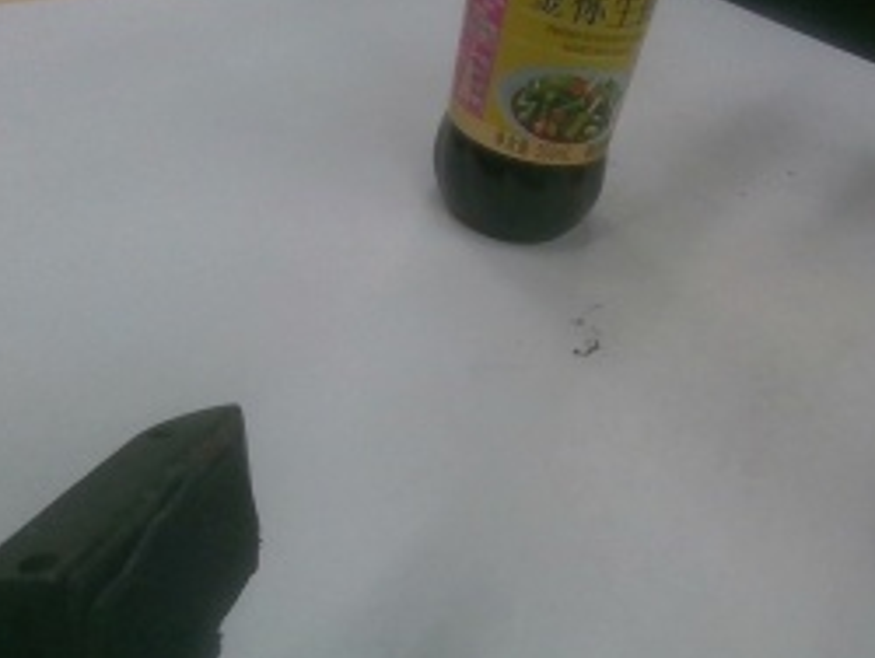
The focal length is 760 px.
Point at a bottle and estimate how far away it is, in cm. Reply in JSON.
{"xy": [554, 26], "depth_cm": 22.8}
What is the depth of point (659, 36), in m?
0.49
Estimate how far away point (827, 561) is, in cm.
21.4
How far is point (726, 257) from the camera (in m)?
0.32
